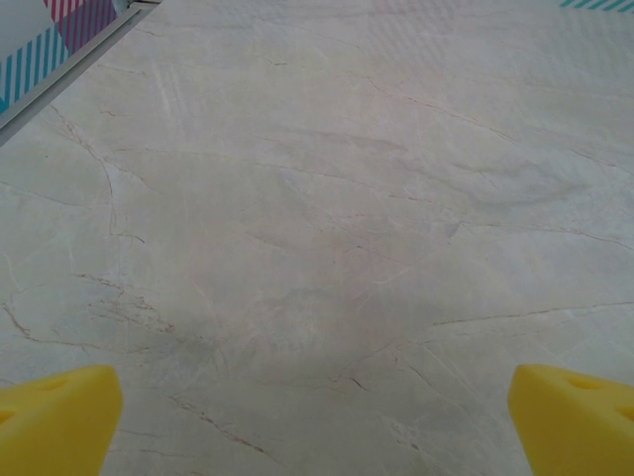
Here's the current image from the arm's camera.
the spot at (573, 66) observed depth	0.28 m.
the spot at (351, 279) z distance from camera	0.17 m.
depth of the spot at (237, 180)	0.21 m.
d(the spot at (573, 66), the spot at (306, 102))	0.20 m.
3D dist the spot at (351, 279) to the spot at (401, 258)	0.03 m.
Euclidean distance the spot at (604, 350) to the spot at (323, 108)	0.19 m.
